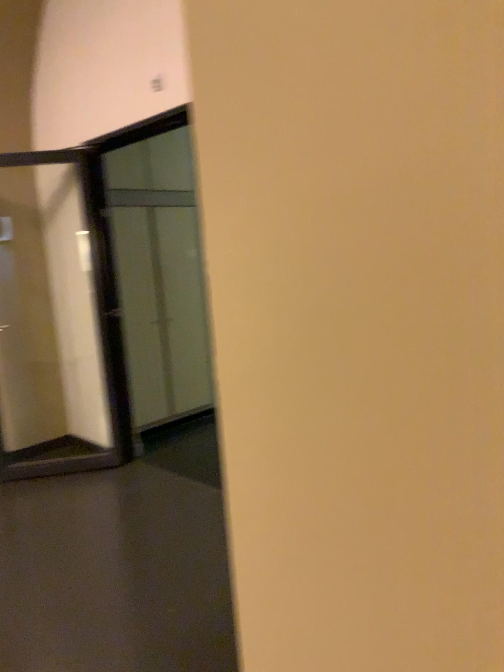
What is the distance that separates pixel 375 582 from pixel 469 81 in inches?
27.0

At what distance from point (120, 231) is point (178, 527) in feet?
7.88

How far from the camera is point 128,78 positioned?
10.4 feet

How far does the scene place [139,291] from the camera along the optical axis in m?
4.41

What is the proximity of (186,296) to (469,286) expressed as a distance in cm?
401

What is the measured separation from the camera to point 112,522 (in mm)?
3125

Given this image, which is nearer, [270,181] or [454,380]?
[454,380]

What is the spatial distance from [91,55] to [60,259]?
1449 millimetres

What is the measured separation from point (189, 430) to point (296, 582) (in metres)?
3.62

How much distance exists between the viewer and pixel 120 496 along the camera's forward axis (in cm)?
346

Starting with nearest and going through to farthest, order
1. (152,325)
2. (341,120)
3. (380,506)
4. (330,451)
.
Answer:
1. (341,120)
2. (380,506)
3. (330,451)
4. (152,325)

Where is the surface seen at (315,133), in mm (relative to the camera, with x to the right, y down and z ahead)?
(90, -273, 789)

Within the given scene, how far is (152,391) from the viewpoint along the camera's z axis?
4.25 metres

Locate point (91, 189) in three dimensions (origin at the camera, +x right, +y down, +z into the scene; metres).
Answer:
(-1.16, -1.02, 4.10)

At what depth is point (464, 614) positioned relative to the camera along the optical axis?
29.0 inches

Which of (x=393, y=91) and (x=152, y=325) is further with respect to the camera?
(x=152, y=325)

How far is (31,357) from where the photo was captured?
169 inches

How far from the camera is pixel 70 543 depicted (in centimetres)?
293

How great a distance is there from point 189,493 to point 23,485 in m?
1.17

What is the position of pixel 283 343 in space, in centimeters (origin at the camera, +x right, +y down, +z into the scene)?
(5, 2, 89)

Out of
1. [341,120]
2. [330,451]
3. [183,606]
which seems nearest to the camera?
[341,120]

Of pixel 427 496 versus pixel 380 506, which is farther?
pixel 380 506

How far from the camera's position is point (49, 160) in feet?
12.1
